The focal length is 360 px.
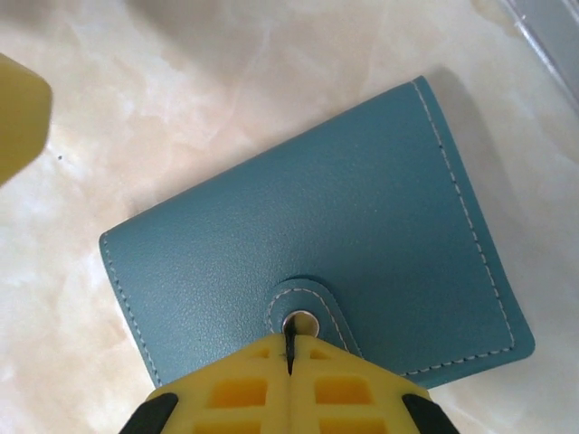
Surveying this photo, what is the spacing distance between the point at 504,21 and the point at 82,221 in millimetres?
144

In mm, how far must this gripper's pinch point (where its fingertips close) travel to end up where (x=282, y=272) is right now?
22

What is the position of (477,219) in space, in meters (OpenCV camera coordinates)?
(0.045, 0.000, 0.085)

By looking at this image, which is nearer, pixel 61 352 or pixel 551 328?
pixel 551 328

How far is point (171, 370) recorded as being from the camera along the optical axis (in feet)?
0.348

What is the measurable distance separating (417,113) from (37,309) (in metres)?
0.152

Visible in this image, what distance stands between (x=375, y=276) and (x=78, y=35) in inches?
4.80

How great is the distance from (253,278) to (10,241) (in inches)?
4.15

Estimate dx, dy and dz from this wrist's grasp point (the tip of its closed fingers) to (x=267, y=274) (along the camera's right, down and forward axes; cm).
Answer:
(-0.7, -2.1, 0.3)

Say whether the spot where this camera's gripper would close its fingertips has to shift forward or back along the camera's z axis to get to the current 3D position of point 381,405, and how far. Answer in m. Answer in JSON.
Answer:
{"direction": "back", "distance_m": 0.034}

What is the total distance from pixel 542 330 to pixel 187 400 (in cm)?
9.6

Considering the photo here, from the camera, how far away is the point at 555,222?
0.094 metres

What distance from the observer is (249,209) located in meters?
0.096

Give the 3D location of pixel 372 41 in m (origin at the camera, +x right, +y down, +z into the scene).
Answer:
(0.023, -0.050, 0.097)

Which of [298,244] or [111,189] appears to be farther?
[111,189]

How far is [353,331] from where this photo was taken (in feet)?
0.305

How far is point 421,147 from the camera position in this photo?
8.6cm

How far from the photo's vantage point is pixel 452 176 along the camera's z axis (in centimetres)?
8.5

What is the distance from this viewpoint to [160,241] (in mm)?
103

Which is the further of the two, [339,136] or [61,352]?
[61,352]

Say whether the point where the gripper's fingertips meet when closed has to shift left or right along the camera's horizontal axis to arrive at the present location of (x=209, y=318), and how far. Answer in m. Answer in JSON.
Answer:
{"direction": "left", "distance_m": 0.023}

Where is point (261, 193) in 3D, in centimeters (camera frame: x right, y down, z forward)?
(-0.7, -0.7, 9.5)

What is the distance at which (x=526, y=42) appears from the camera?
89 millimetres

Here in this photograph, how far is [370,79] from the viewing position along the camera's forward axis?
3.89 inches
